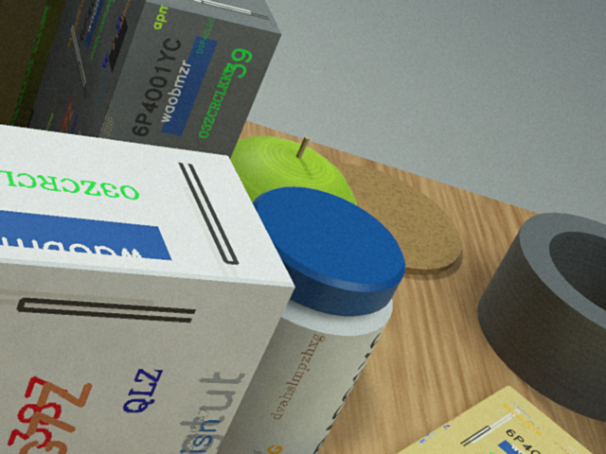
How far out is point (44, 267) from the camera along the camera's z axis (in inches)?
11.30

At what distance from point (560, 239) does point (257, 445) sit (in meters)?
0.246

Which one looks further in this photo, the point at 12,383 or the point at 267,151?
the point at 267,151

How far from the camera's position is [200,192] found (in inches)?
13.28

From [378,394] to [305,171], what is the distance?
0.105 m

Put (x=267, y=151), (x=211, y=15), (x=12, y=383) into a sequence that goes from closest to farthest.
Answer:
1. (x=12, y=383)
2. (x=211, y=15)
3. (x=267, y=151)

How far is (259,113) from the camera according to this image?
2.887m

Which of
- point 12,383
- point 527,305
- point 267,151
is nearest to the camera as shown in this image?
point 12,383

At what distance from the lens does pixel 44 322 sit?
0.297 meters

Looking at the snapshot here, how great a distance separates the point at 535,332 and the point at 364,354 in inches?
6.49

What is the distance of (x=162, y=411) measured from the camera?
1.086 ft

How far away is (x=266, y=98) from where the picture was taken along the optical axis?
2961mm

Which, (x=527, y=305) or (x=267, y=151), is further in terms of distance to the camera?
(x=527, y=305)

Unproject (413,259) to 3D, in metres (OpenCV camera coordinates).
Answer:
(0.057, 0.017, 0.651)

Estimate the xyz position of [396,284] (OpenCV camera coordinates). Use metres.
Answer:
(0.033, 0.020, 0.445)

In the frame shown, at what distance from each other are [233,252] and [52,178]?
0.049 metres

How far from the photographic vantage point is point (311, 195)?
470mm

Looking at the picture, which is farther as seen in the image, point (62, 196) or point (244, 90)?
point (244, 90)

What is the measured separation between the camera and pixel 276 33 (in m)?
0.378

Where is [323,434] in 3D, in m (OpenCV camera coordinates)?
(0.008, 0.080, 0.479)

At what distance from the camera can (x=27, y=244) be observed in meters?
0.290

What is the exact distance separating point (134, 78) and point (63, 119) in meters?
0.064

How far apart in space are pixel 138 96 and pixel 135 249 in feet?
0.288
